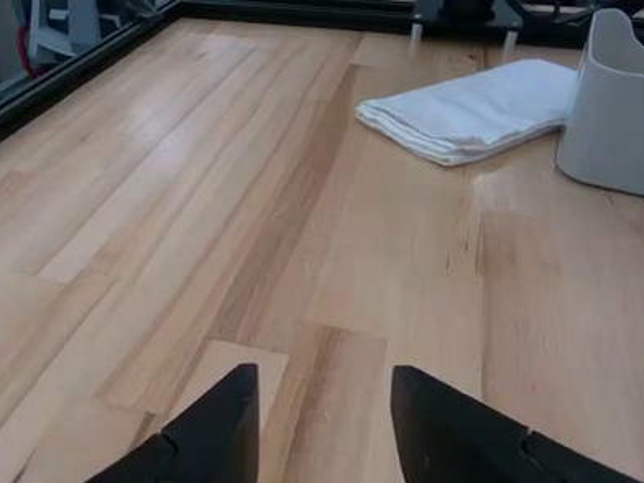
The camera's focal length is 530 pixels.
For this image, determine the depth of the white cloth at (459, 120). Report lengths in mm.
443 mm
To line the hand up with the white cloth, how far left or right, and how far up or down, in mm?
Right by 140 mm, up by 45 mm
